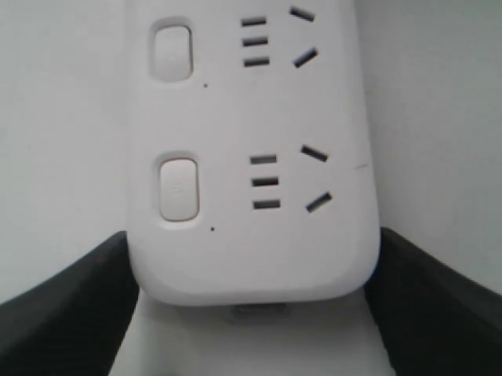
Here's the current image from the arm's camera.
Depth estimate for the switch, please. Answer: The depth is 0.105 meters.
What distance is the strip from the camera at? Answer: Estimated at 0.106 meters.
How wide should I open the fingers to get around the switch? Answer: Around 0.011 meters across.
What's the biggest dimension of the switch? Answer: around 0.017 meters
